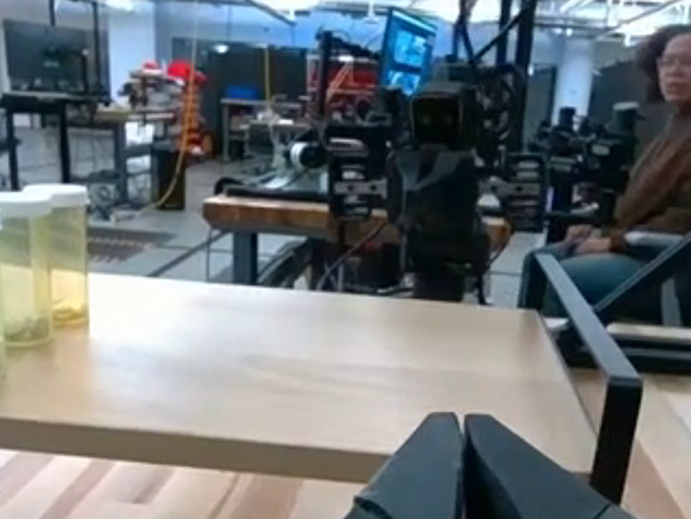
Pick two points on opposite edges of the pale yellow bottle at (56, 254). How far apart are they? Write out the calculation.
True size ≈ 6.4 cm
Opposite edges: (56, 184), (56, 323)
Size in the image = 323 - 184 = 139 px
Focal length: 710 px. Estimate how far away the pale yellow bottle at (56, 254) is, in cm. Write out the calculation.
Distance from the camera = focal length × true size / size in the image = 710 × 6.4 / 139 = 32.7 cm
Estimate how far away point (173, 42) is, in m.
4.946
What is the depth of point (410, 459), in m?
0.086
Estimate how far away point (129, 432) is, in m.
0.234
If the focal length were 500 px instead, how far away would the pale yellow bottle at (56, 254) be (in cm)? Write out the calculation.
Distance from the camera = focal length × true size / size in the image = 500 × 6.4 / 139 = 23.0 cm
